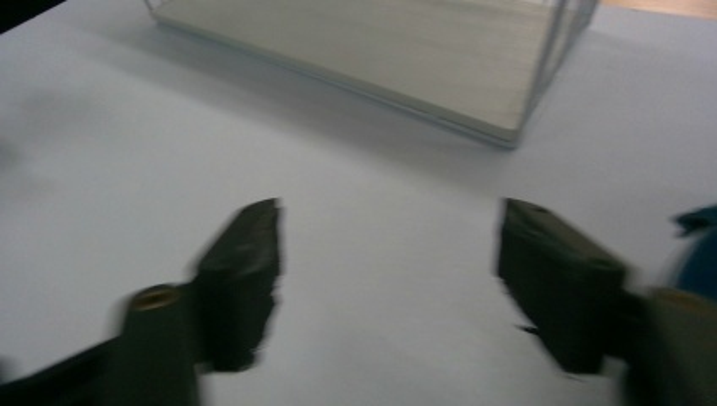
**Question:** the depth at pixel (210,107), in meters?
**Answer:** 0.303 m.

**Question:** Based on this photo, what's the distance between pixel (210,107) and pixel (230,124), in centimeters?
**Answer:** 3.3 cm.

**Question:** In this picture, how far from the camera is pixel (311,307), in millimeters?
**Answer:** 195 mm.

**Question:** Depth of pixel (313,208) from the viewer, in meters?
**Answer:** 0.232 m.

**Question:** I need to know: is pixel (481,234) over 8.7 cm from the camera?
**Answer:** Yes.

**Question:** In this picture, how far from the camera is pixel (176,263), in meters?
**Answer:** 0.220 m.

